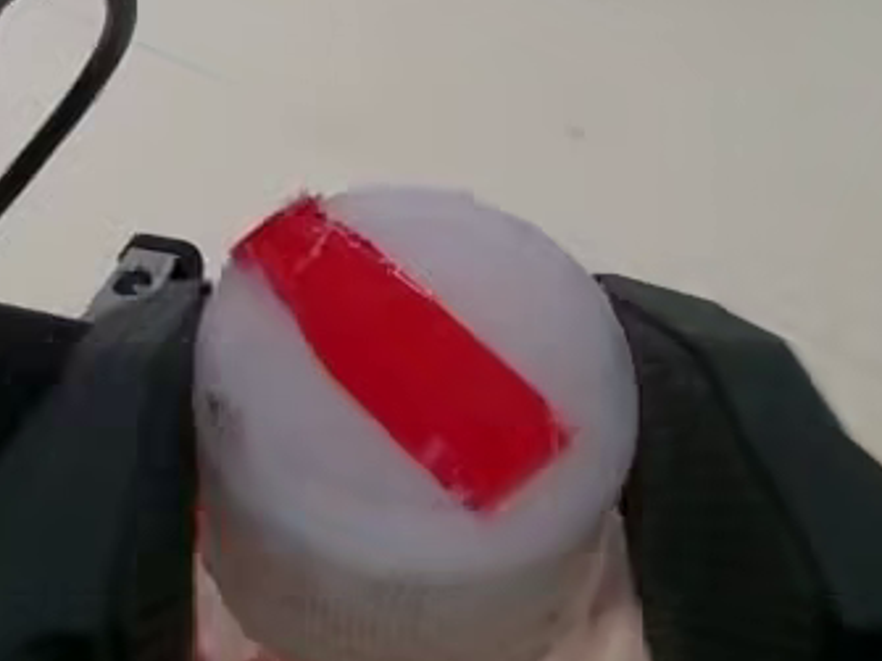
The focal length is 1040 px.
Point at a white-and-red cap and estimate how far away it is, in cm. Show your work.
Pixel: (406, 427)
Edge pixels: (201, 443), (633, 443)
Span in the image = 633 - 201 = 432 px
True span ≈ 3.4 cm
Depth = focal length · true span / span in the image = 1040 · 3.4 / 432 = 8.2 cm
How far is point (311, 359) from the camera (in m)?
0.08
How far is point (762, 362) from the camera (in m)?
0.08
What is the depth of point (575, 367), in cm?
8.3
